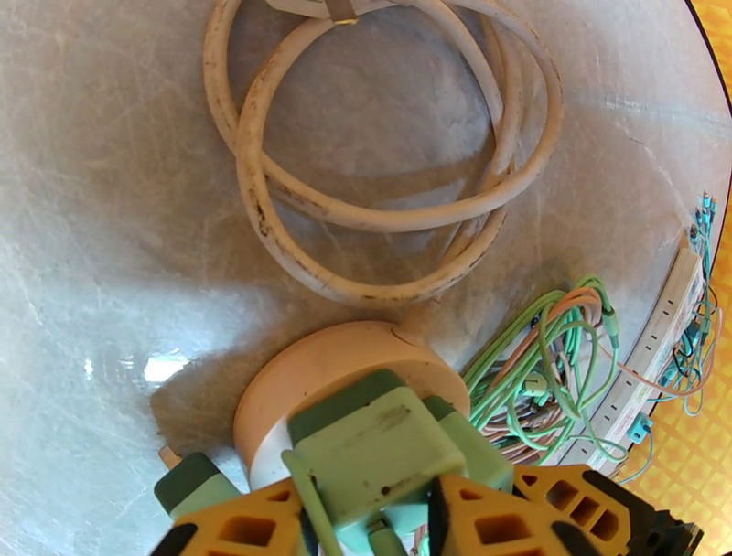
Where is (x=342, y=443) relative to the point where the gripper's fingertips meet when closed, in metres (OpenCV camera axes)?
(-0.009, -0.008, 0.010)

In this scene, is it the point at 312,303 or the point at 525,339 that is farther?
the point at 525,339

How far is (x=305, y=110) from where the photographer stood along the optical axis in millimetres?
109

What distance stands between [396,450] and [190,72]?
120mm

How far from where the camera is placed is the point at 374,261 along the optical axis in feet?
0.470

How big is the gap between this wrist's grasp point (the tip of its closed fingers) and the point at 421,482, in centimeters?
1.2

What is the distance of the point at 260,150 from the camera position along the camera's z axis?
0.097m

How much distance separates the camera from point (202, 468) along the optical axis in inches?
4.67

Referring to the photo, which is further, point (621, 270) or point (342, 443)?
point (621, 270)

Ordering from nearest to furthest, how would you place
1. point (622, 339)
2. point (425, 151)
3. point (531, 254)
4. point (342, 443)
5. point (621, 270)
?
point (342, 443) < point (425, 151) < point (531, 254) < point (621, 270) < point (622, 339)

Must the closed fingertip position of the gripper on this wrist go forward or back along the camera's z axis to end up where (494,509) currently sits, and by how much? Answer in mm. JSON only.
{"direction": "back", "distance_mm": 22}

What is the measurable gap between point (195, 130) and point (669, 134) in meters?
0.340

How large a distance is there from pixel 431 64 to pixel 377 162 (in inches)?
1.72

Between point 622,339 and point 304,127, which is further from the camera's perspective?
point 622,339

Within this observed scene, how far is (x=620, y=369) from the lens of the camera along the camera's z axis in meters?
0.323

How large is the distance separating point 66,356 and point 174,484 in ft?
0.199

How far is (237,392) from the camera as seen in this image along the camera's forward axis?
5.46 inches

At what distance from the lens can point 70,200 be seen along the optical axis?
85 millimetres

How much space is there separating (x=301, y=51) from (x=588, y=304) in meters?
0.199

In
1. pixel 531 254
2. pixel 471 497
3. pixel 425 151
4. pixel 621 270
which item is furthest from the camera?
pixel 621 270

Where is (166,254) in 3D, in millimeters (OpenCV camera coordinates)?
(-63, -12, 107)

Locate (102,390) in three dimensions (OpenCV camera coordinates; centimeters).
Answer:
(-9.7, 3.5, 11.2)

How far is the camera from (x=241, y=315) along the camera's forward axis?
128 mm

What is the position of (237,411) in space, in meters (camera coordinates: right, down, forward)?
(-0.050, 0.045, 0.138)

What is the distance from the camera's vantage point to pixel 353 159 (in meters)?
0.123

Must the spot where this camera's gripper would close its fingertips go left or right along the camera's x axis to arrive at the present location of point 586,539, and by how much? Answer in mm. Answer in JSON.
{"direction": "right", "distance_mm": 40}

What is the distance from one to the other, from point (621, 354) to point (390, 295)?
305 millimetres
